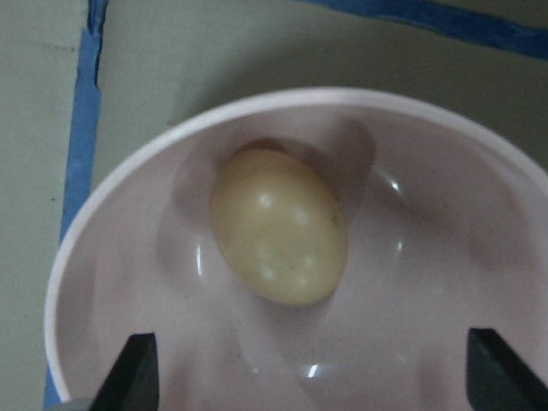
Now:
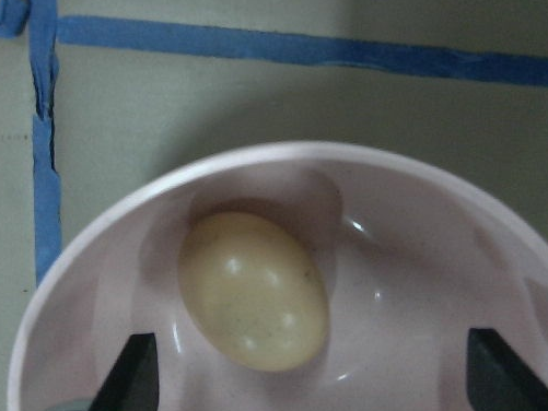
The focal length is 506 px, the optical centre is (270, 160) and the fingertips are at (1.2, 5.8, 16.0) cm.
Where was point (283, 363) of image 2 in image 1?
[299, 297]
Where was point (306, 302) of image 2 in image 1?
[328, 244]
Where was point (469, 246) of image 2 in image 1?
[494, 213]
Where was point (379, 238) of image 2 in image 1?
[404, 195]
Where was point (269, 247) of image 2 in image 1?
[300, 188]
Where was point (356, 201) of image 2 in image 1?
[389, 156]
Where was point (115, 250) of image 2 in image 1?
[150, 179]
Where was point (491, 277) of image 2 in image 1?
[510, 245]
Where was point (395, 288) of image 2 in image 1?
[409, 243]
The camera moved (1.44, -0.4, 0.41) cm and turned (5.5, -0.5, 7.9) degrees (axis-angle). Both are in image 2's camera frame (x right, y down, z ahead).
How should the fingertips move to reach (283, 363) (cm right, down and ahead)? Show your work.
Same point in image 1: (299, 297)
Lens distortion: small
Without the rotation = (299, 297) rotated by (-5.5, 0.5, -7.9) degrees = (327, 345)
Disparity in x = 327 − 283 = 44 px
Pixels from centre = 327 − 270 = 57 px
Depth = (focal length × move right − pixels from centre × move ahead) ÷ disparity = (506 × 1.44 − 57 × 0.41) ÷ 44 = (728.64 − 23.37) ÷ 44 = 705.27 ÷ 44 = 16.0 cm
Right of the camera = (x − centre x) × depth ÷ focal length = (283 − 270) × 16.0 ÷ 506 = 0.4 cm
Down from the camera = (y − centre y) × depth ÷ focal length = (363 − 160) × 16.0 ÷ 506 = 6.4 cm
Offset = (right, down, depth) − fingertips = (0.4, 6.4, 16.0) − (1.2, 5.8, 16.0) = (-0.8, 0.6, 0.0) cm
Between the fingers? yes
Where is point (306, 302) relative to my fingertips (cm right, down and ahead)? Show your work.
Same point in image 1: (328, 244)
Lens distortion: small
Without the rotation = (328, 244) rotated by (-5.5, 0.5, -7.9) degrees = (348, 285)
Disparity in x = 348 − 306 = 42 px
Pixels from centre = 348 − 270 = 78 px
Depth = (focal length × move right − pixels from centre × move ahead) ÷ disparity = (506 × 1.44 − 78 × 0.41) ÷ 42 = (728.64 − 31.98) ÷ 42 = 696.66 ÷ 42 = 16.6 cm
Right of the camera = (x − centre x) × depth ÷ focal length = (306 − 270) × 16.6 ÷ 506 = 1.2 cm
Down from the camera = (y − centre y) × depth ÷ focal length = (302 − 160) × 16.6 ÷ 506 = 4.7 cm
Offset = (right, down, depth) − fingertips = (1.2, 4.7, 16.6) − (1.2, 5.8, 16.0) = (0.0, -1.1, 0.6) cm
Between the fingers? maybe
